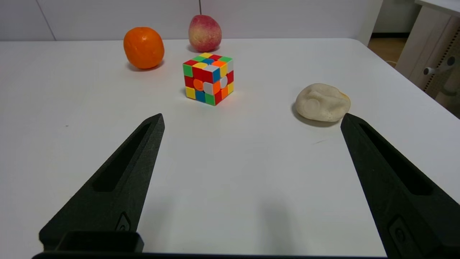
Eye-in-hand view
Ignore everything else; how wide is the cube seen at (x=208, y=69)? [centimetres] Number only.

7.5

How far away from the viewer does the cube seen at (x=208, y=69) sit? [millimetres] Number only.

330

